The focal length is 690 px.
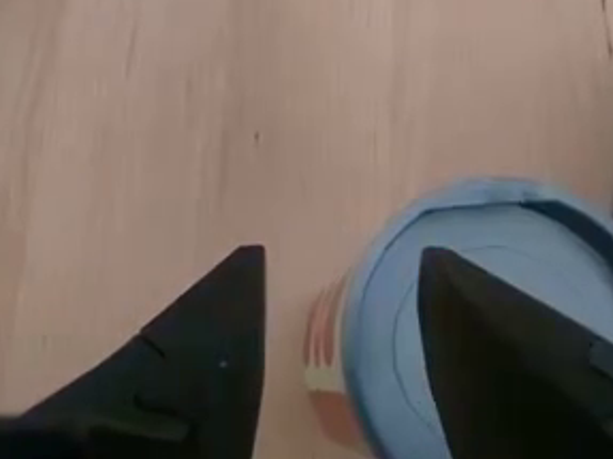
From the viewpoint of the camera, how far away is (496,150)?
19.7cm

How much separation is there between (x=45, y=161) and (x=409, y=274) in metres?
0.110

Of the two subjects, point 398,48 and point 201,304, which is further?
point 398,48

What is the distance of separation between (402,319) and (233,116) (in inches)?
3.74

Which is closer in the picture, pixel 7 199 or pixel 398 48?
pixel 7 199

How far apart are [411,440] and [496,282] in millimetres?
32

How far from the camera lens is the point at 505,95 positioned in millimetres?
201

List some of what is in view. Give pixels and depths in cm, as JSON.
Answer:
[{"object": "red-orange can", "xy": [586, 285], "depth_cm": 12.0}]

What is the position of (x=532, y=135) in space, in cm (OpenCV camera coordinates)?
(6.5, -2.7, 19.9)

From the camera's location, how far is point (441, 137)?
0.641 feet

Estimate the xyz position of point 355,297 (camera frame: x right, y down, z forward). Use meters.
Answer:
(0.008, 0.011, 0.113)

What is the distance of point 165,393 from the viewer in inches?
2.48

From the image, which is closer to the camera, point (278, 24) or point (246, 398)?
point (246, 398)

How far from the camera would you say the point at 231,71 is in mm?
192

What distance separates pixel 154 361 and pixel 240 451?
0.020m

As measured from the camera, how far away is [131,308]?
175 mm

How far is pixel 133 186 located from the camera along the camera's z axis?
0.182 metres

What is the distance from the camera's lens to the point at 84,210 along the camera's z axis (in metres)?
0.179
